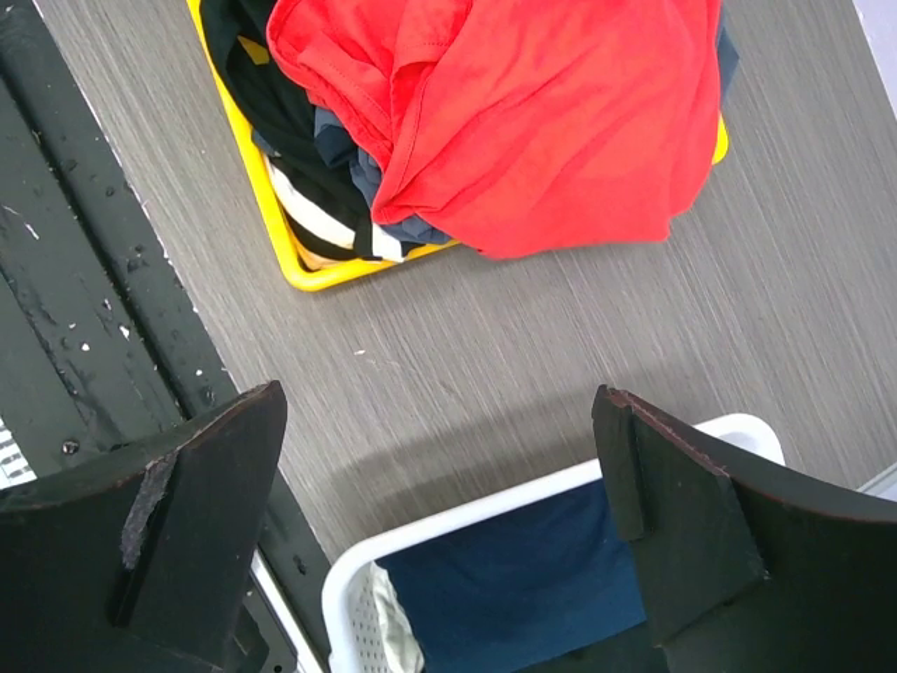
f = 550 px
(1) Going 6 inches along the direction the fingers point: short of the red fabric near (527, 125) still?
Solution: yes
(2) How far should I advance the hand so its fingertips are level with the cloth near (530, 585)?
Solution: 0.021 metres
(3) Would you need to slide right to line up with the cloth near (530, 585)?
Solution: yes
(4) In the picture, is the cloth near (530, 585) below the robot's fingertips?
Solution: yes
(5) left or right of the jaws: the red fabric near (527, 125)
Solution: right
